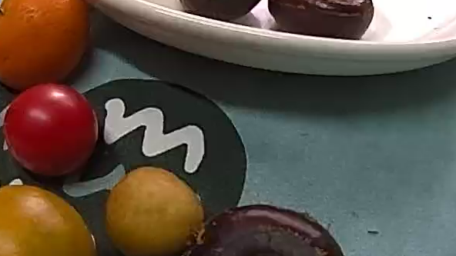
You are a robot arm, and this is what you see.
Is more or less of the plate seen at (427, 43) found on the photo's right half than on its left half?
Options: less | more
more
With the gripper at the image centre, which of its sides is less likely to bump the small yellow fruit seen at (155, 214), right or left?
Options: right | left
right
